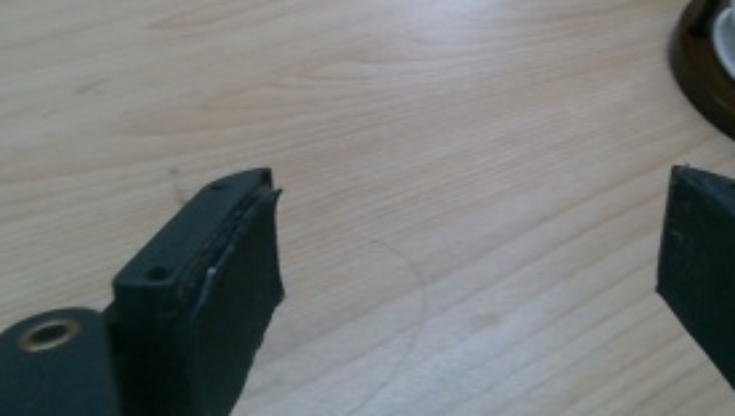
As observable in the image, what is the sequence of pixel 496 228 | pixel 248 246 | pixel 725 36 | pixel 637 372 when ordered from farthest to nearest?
pixel 725 36
pixel 496 228
pixel 637 372
pixel 248 246

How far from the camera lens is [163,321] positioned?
0.07 m

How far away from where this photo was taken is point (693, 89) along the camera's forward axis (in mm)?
224

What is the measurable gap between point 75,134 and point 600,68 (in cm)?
20.9

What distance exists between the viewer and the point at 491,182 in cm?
20.5

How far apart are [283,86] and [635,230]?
0.14m

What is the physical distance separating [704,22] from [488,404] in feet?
0.60

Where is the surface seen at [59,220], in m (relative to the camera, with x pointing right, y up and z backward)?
(-0.099, -0.004, -0.194)

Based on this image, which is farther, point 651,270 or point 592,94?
point 592,94

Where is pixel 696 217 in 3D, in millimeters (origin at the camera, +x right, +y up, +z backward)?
(51, -2, -86)

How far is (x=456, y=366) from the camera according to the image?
0.17 metres

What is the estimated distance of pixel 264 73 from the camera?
9.12 inches

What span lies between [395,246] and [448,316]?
0.03 meters

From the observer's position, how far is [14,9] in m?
0.25

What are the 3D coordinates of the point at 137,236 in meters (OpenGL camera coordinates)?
(-0.073, -0.009, -0.191)

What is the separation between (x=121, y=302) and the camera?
6.8 centimetres

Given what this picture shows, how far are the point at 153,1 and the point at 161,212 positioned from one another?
112 mm

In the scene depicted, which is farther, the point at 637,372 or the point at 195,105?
the point at 195,105

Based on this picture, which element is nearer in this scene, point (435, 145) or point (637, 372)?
point (637, 372)

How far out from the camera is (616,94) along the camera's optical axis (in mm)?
229

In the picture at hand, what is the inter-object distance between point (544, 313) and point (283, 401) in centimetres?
8.2

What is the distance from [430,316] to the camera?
177 mm

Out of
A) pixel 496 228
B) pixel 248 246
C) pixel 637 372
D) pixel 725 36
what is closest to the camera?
pixel 248 246
